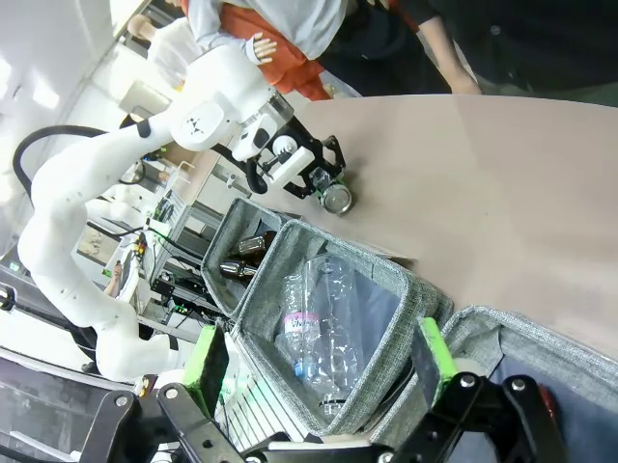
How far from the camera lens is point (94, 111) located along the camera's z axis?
13.187 ft

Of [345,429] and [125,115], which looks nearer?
[345,429]

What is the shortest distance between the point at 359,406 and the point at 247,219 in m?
0.61

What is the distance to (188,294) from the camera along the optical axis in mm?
2243

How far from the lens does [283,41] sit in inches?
39.77

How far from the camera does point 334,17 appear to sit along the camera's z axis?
88.4 cm

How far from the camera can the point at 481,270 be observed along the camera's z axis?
0.40m

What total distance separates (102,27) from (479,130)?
179.67 inches

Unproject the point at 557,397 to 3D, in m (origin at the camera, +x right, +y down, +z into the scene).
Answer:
(0.241, 0.154, 0.256)

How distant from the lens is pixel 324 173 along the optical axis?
2.047 feet

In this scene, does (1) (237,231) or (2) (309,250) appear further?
(1) (237,231)

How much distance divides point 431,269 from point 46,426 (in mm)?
4426

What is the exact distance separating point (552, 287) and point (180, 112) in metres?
0.58

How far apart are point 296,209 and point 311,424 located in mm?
501

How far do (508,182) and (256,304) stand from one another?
439 mm

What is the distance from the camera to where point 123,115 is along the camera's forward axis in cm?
428.7

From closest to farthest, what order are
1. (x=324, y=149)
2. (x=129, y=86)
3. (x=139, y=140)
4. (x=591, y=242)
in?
(x=591, y=242), (x=139, y=140), (x=324, y=149), (x=129, y=86)

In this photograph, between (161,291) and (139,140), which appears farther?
(161,291)

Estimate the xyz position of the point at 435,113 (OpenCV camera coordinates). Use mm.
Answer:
(227, -228, 576)

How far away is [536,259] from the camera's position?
344 mm

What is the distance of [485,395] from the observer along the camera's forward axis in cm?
9.7

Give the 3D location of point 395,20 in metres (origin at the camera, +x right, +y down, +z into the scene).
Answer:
(0.268, -0.689, 0.930)

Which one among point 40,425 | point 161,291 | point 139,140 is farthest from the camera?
point 40,425
